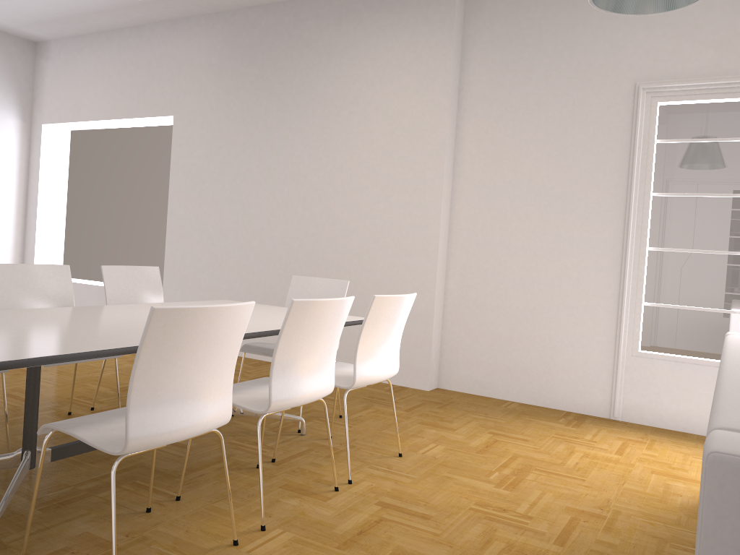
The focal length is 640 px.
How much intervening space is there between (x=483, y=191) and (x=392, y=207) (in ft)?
2.58

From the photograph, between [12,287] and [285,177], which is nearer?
[12,287]

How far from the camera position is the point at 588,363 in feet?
16.1

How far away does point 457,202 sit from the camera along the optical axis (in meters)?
5.47

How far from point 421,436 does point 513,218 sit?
2.06 m

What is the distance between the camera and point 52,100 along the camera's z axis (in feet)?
26.2

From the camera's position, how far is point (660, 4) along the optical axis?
2.76 m

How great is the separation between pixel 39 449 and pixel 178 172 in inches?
179

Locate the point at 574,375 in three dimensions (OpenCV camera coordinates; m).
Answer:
(1.58, 0.86, 4.97)

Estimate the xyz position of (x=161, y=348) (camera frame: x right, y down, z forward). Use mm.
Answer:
(-653, 265, 2007)

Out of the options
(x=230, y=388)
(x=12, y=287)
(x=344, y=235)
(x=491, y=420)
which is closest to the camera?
(x=230, y=388)

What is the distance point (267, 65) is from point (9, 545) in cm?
499

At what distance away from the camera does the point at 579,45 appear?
499 cm

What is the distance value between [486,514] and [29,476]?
2089mm

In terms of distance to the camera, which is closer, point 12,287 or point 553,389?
point 12,287

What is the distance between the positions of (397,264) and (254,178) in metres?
1.82

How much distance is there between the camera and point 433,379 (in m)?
5.44

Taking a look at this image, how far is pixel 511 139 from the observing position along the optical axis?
525 centimetres

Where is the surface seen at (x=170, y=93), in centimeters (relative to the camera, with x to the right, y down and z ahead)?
(-217, -185, 696)

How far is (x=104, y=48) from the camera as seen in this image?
751 centimetres

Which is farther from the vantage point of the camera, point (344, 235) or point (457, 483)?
point (344, 235)

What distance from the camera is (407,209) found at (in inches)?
217

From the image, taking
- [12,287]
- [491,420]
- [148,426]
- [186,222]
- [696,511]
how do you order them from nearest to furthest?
[148,426] → [696,511] → [12,287] → [491,420] → [186,222]
